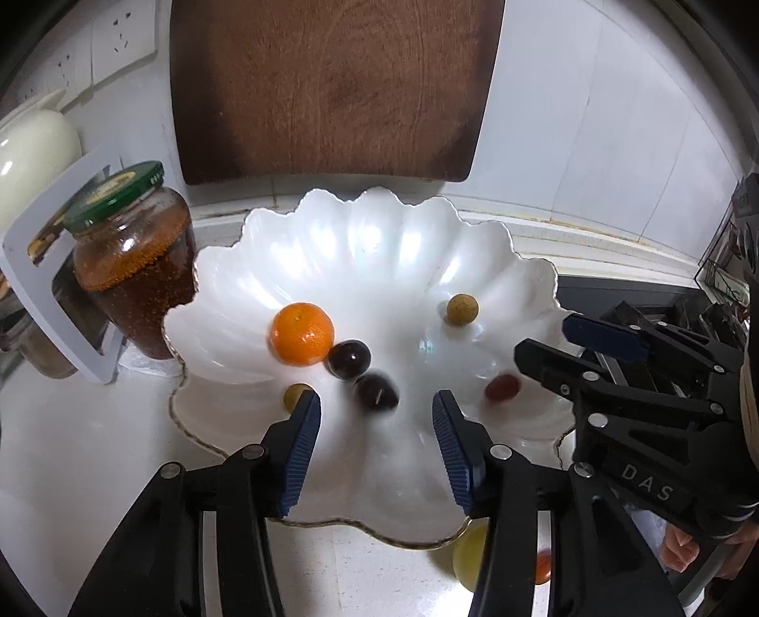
(1) Splitting the image with a vertical line between the orange mandarin seen at (302, 333) and the yellow-green fruit seen at (469, 553), is the orange mandarin seen at (302, 333) in the right or left part?
Solution: left
(2) If this were one lens of a stereo pair, which would show the larger disparity between left and right images: the dark plum or the yellow-green fruit seen at (469, 553)?
Solution: the yellow-green fruit
(3) Which of the dark plum or the yellow-green fruit seen at (469, 553) would a ball rolled straight from the camera at constant speed take longer to hit, if aimed at each in turn?
Solution: the dark plum
